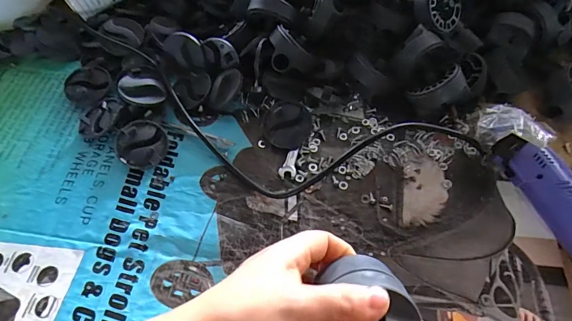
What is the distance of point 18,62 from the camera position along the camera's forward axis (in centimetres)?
51.4

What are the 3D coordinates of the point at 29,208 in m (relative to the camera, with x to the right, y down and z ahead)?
(-0.272, 0.051, 0.399)

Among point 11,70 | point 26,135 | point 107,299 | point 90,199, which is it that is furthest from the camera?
point 11,70

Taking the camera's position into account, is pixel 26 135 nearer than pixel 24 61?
Yes

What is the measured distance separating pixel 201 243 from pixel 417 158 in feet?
0.841

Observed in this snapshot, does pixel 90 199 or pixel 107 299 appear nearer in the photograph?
pixel 107 299

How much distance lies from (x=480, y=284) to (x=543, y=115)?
0.834 ft

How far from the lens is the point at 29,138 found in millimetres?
447

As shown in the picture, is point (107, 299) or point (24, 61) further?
point (24, 61)

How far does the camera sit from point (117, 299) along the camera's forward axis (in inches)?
13.71

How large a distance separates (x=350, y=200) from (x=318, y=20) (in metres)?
0.233

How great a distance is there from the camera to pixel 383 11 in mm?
495

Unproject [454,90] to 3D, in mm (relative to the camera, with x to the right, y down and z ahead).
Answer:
(188, -78, 419)

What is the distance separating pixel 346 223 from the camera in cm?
39.3

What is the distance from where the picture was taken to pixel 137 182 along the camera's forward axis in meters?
0.416

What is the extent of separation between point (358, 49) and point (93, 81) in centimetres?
34.2

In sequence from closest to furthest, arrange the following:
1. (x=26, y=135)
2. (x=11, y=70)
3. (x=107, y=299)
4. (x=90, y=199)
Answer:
(x=107, y=299), (x=90, y=199), (x=26, y=135), (x=11, y=70)

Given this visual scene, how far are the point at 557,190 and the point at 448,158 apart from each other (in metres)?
0.108

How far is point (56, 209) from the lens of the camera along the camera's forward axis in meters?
0.397

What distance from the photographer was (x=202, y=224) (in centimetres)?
38.7

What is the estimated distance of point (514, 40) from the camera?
0.490 m

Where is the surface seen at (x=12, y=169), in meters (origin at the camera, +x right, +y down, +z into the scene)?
(-0.308, 0.010, 0.423)

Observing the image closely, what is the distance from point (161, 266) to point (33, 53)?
370 millimetres
